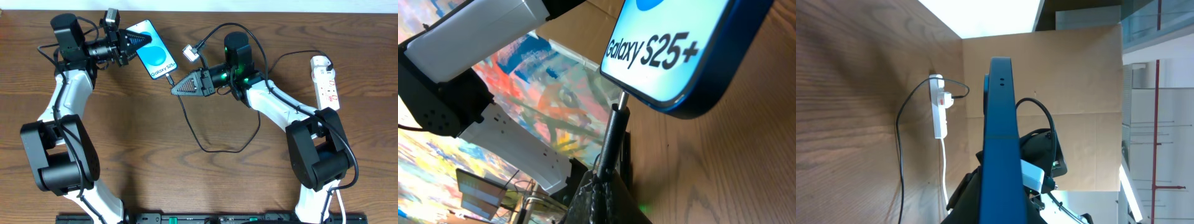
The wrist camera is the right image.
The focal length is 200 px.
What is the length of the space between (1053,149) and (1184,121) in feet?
11.700

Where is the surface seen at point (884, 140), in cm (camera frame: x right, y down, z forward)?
(-22.6, 5.6, 40.5)

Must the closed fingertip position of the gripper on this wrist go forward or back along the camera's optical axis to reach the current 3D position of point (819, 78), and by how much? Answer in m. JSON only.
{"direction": "forward", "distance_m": 0.180}

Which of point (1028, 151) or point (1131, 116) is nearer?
point (1028, 151)

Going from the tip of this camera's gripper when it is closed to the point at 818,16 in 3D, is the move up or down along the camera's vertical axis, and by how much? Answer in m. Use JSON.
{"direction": "up", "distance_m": 0.167}

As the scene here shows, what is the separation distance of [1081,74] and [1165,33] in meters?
1.645

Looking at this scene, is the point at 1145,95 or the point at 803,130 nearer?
the point at 803,130

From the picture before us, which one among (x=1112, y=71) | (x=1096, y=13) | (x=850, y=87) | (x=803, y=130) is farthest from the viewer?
(x=1096, y=13)

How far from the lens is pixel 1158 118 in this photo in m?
2.822

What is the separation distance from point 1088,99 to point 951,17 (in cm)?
71.7

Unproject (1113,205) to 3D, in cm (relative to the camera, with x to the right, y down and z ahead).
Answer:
(198.3, 158.2, 341.5)

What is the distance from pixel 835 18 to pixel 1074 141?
98.8 cm

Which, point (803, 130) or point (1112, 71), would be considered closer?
point (803, 130)

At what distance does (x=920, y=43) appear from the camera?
0.578 m

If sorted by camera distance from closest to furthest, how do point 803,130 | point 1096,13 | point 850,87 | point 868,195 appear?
1. point 803,130
2. point 850,87
3. point 868,195
4. point 1096,13

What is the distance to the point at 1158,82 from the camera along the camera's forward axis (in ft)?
9.025

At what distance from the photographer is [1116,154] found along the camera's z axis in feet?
3.243

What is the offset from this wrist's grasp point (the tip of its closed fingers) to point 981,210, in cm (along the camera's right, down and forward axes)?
(-0.3, -0.7, -4.0)

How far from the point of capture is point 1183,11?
8.043 feet

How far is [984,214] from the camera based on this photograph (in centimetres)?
5.4

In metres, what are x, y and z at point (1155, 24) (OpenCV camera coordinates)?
(2.153, -1.188, 2.704)

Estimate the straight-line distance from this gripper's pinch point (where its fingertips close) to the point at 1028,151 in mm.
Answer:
194

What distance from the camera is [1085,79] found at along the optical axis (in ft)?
3.159

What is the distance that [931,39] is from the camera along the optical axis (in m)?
0.655

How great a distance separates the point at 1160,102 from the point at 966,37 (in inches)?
119.36

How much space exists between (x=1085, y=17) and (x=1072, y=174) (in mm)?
806

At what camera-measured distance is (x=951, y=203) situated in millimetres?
251
